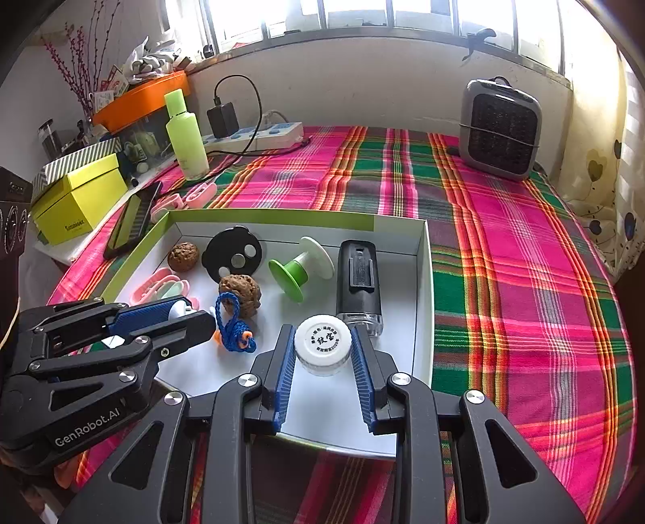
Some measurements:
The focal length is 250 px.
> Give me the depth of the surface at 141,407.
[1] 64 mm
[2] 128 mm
[1] 64 mm
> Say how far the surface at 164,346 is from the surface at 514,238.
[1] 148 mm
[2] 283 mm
[2] 283 mm
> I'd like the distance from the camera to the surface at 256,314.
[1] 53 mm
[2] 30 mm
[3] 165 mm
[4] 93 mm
[3] 165 mm
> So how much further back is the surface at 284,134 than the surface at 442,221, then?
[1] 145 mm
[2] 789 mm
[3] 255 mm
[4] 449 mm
[1] 145 mm
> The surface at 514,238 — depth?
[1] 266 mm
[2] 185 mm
[2] 185 mm
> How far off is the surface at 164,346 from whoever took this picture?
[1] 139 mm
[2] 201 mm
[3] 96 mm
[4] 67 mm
[3] 96 mm
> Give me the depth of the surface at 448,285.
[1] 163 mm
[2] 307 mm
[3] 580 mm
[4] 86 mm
[1] 163 mm
